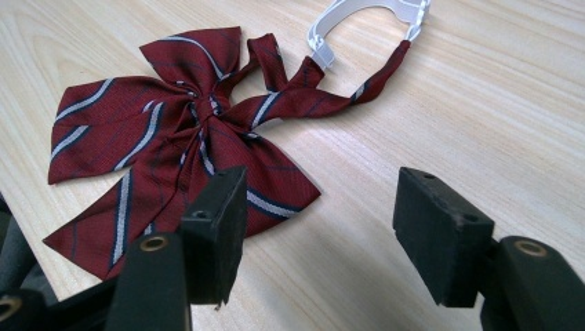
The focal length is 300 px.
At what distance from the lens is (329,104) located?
14.4 centimetres

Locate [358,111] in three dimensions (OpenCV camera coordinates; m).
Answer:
(0.032, -0.027, 0.147)

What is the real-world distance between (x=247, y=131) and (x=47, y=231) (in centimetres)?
11.2

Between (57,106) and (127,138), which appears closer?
(127,138)

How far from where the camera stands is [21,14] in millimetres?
234

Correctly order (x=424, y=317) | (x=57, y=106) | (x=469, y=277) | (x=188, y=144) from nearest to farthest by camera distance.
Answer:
(x=469, y=277) < (x=424, y=317) < (x=188, y=144) < (x=57, y=106)

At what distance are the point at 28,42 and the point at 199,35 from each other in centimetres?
14.5

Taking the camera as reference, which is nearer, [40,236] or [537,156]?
[537,156]

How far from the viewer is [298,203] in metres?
0.128

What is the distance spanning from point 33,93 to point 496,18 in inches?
11.04

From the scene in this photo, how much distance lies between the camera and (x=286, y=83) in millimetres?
155

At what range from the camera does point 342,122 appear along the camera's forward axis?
146 millimetres

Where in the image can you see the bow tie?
(171,156)

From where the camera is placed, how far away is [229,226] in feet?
0.251

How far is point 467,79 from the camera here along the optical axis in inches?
5.71

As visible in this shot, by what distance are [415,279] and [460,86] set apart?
94 mm

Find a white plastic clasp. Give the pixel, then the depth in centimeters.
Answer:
[320,53], 14.5 centimeters

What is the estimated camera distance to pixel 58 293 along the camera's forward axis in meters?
0.134

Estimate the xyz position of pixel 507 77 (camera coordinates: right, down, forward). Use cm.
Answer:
(10.3, -4.2, 14.2)
